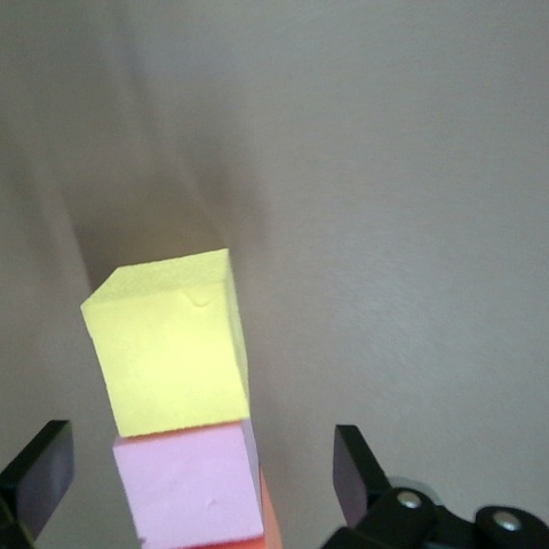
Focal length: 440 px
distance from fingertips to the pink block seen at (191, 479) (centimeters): 4
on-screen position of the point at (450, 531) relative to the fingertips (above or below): below
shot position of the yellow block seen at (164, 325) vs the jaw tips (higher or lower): higher
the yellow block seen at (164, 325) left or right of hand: left
